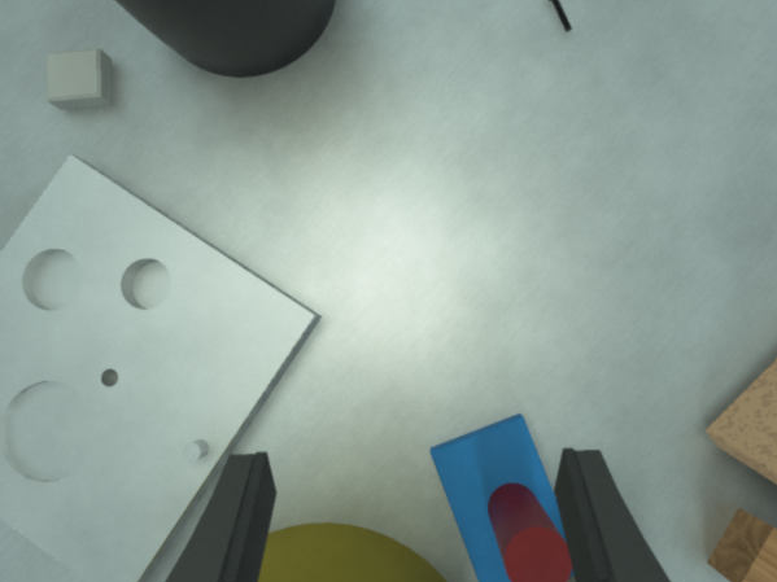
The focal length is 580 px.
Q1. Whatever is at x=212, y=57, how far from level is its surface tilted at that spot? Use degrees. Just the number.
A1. 84

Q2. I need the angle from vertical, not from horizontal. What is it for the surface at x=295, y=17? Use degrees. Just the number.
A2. 5

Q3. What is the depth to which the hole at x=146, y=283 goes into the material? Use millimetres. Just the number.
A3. 10

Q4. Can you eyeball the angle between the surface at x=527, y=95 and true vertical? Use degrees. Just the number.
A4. 90

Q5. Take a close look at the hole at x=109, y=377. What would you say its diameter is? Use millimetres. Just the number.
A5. 7

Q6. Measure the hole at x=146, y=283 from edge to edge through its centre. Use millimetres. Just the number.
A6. 21

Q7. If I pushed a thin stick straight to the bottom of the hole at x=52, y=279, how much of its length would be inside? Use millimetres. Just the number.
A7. 6

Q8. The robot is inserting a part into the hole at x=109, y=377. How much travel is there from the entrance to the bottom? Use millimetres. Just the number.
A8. 10

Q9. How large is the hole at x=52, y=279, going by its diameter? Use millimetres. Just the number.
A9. 26

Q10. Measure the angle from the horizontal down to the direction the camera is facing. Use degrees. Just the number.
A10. 83

